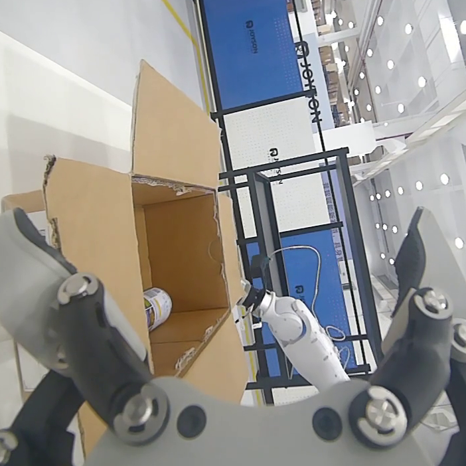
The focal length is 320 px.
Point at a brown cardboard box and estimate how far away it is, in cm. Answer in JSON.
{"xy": [156, 225], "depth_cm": 62.6}
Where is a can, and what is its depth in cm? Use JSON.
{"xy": [156, 301], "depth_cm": 50.5}
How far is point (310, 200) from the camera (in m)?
3.33
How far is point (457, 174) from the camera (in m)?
5.04
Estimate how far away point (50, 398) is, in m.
0.08
